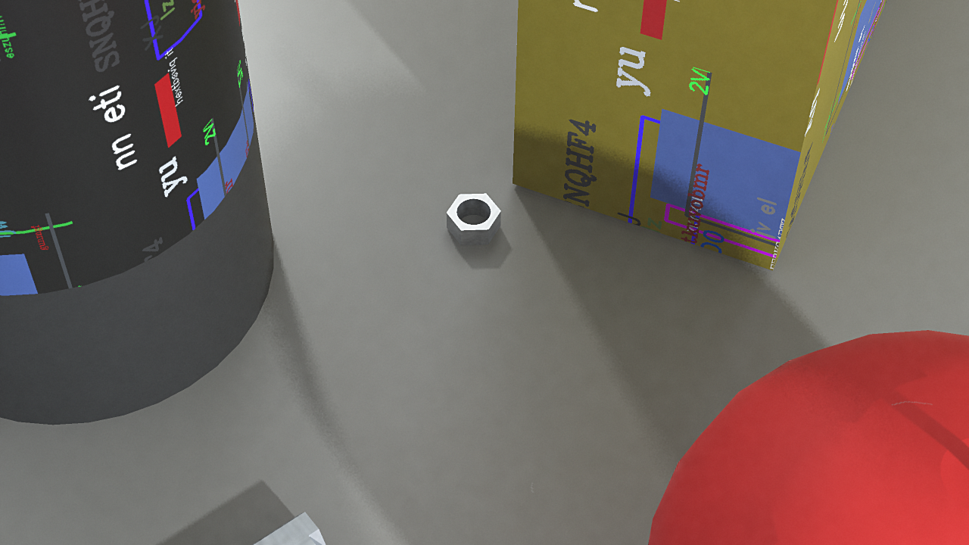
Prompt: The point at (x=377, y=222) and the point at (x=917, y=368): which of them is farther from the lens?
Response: The more distant is the point at (x=377, y=222).

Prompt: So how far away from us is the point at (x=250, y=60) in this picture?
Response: Approximately 36.3 centimeters.

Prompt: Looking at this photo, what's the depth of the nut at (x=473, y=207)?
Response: Maybe 33.4 centimeters.

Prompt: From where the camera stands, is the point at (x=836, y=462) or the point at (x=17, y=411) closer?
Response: Pretty sure it's the point at (x=836, y=462).

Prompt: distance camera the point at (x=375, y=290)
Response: That's 32.3 centimeters.

